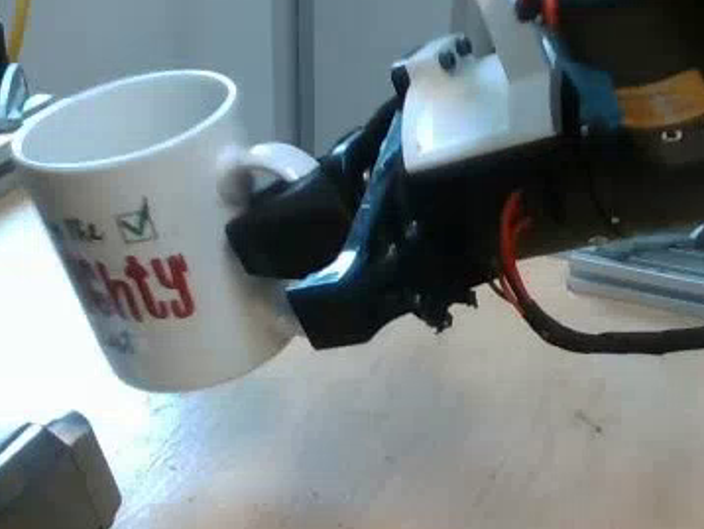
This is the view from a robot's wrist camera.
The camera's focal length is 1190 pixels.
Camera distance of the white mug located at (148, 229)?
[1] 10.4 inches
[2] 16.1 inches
[2] 16.1 inches

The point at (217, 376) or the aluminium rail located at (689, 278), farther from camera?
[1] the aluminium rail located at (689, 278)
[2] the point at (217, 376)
[1] the aluminium rail located at (689, 278)

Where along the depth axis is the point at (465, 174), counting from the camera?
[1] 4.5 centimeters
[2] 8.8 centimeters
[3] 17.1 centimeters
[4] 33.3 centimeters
[4] 33.3 centimeters

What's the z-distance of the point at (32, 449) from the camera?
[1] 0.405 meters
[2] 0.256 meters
[1] 0.405 meters

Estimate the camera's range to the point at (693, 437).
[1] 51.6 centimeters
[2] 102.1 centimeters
[1] 51.6 centimeters

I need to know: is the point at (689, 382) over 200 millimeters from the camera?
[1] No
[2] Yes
[2] Yes

